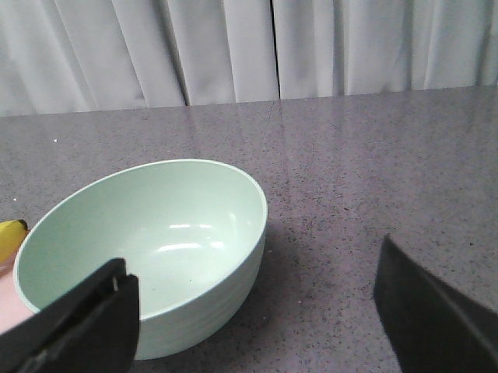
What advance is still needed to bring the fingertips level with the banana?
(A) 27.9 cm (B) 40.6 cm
(A) 27.9 cm
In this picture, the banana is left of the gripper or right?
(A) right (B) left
(B) left
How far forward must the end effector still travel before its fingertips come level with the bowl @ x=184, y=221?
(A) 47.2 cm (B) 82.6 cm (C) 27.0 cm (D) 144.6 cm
(C) 27.0 cm
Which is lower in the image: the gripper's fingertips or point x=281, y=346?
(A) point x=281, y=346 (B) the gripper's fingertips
(A) point x=281, y=346
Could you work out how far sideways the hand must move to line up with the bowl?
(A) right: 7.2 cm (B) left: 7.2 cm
(B) left: 7.2 cm
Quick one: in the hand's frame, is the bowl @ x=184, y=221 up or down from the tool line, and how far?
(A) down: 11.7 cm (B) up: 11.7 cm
(A) down: 11.7 cm
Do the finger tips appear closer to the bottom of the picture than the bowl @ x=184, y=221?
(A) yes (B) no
(A) yes
